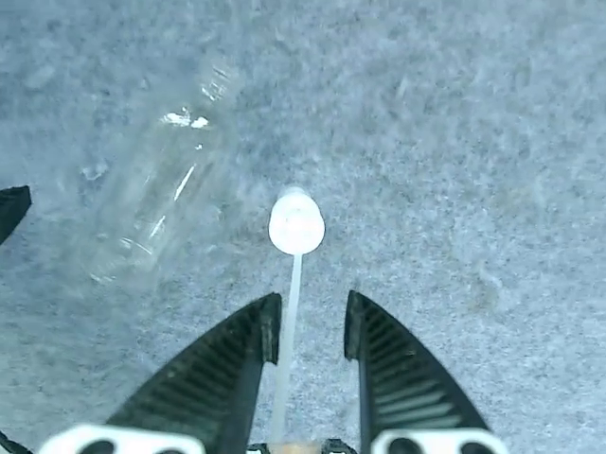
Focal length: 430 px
the bottle @ (173,163) observed depth: 210 millimetres
the bottle @ (173,163) width: 46 millimetres
